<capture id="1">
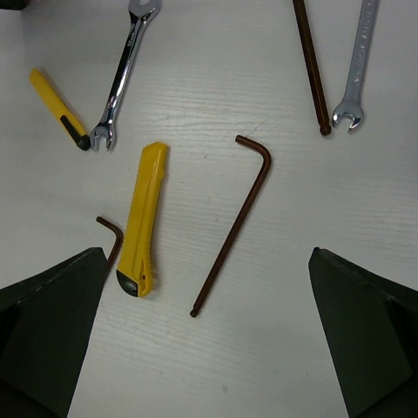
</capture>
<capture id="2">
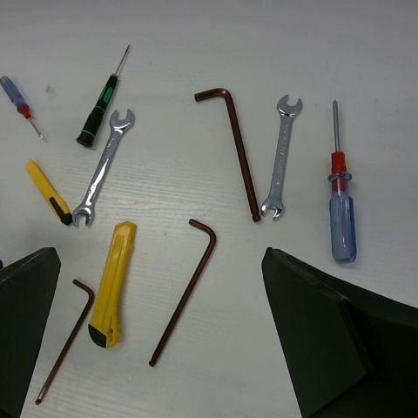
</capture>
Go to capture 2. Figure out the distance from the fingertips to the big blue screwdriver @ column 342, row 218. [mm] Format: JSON {"value_mm": 222}
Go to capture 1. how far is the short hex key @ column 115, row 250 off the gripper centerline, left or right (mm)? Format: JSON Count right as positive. {"right_mm": -78}
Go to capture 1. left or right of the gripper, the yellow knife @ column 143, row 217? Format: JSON {"value": "left"}
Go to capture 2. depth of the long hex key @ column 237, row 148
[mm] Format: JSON {"value_mm": 353}
